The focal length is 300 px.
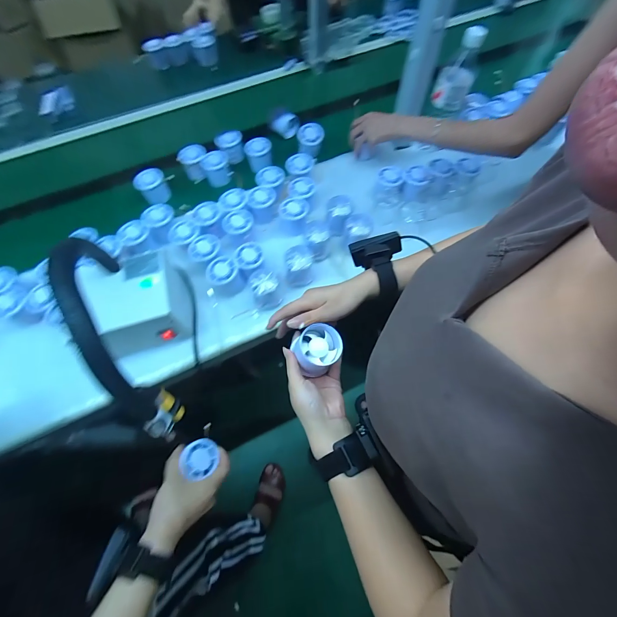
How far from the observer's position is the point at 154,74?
0.937 meters

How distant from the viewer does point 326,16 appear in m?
1.081

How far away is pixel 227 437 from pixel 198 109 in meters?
1.049

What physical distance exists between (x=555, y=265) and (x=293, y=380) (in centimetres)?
26.4

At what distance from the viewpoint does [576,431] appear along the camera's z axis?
0.126 meters

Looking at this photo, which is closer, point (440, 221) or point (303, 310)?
point (303, 310)

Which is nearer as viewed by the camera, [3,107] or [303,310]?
[303,310]

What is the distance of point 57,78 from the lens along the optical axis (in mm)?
889

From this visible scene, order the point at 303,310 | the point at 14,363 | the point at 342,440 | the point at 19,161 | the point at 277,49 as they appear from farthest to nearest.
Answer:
the point at 277,49 > the point at 19,161 > the point at 14,363 > the point at 303,310 > the point at 342,440

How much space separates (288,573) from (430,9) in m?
1.541

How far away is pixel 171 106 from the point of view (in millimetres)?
854

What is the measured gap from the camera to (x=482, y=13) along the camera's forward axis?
106.3 centimetres

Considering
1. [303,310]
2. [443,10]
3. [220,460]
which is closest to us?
[303,310]

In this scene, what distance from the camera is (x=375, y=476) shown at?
0.304 m

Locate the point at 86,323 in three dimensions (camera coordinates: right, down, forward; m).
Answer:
(-0.247, 0.017, 0.333)

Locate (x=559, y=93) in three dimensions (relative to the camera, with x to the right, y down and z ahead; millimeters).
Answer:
(365, -313, 434)

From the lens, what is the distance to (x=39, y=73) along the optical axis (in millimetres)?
853

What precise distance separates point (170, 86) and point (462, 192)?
3.226ft

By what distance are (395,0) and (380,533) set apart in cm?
149.6

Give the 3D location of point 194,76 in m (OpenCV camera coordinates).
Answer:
(-0.369, -0.751, 0.966)

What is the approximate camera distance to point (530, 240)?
181mm

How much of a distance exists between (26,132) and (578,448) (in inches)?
48.51
